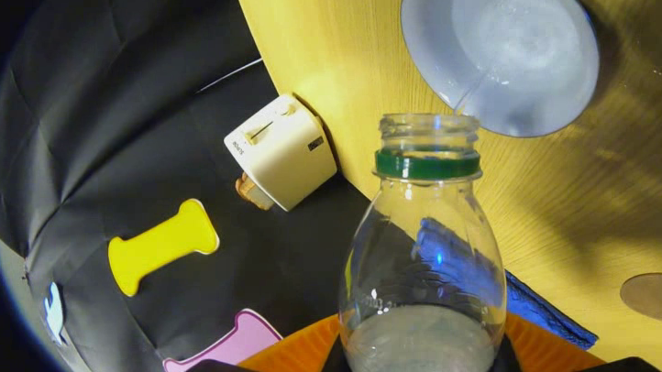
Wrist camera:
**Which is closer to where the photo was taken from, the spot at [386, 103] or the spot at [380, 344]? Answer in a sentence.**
Looking at the spot at [386, 103] and the spot at [380, 344], the camera sits closer to the spot at [380, 344].

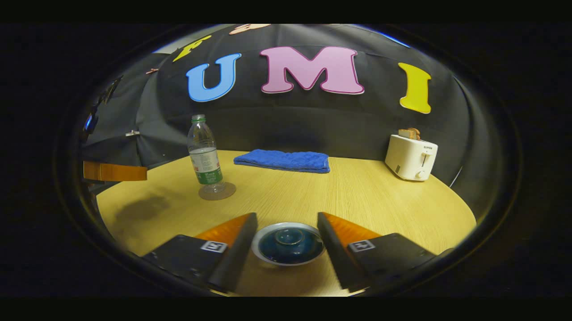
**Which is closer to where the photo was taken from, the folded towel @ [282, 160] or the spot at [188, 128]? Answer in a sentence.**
Looking at the folded towel @ [282, 160] and the spot at [188, 128], the camera sits closer to the folded towel @ [282, 160].

